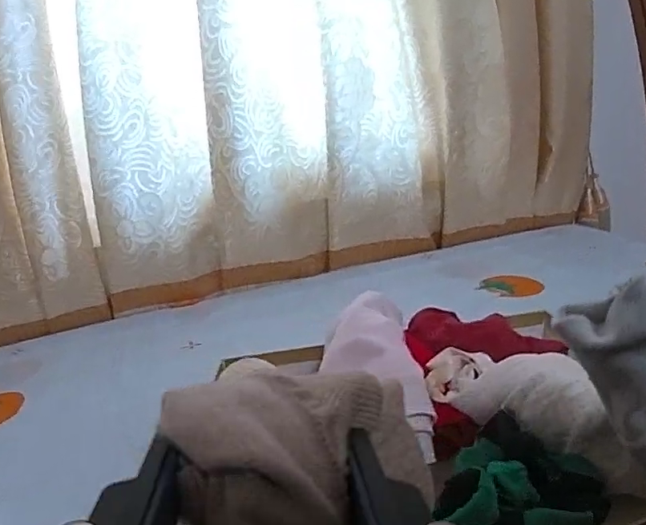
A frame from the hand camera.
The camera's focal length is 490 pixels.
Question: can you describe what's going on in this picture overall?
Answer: a dark gripper is at a brownish knitted piece of clothing, with a pile of other clothes in pink, red, white, green and grey beside it. they're in or around a shallow box on a pale surface with orange printed shapes. behind it all, daylight comes through patterned cream curtains.

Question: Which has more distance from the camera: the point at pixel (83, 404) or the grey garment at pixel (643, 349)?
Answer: the point at pixel (83, 404)

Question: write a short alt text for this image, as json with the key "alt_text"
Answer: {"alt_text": "a gripper at a brownish knit garment beside a pile of colorful clothes, with sunlit cream curtains behind"}

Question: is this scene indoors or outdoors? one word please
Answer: indoors

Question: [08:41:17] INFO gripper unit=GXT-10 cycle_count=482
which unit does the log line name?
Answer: GXT-10

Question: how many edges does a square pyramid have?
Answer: eight edges

